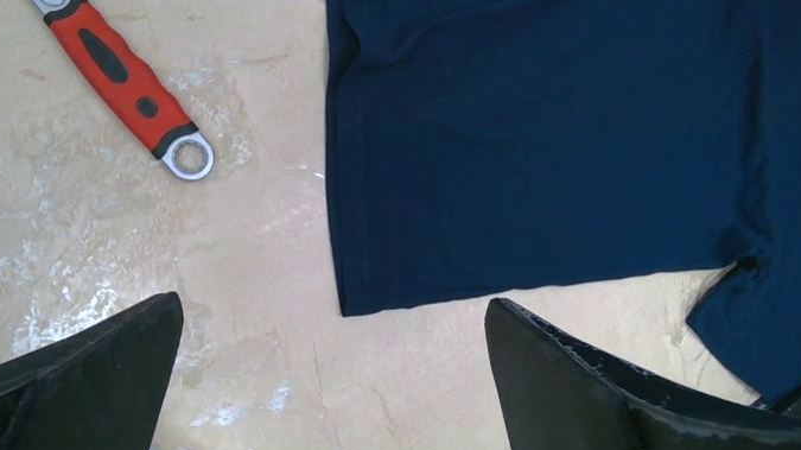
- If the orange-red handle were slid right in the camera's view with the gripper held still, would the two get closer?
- Yes
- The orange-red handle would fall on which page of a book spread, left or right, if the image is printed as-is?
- Left
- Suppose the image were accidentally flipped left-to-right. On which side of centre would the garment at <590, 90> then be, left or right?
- Left
